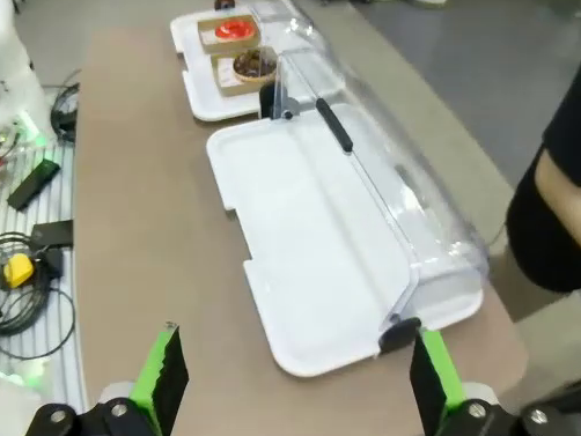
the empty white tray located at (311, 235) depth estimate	62.3 centimeters
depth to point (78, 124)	79.7 centimeters
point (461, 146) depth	204.5 centimeters
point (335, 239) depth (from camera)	62.0 centimeters
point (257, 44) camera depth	94.1 centimeters
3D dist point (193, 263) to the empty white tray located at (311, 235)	17.9 centimeters
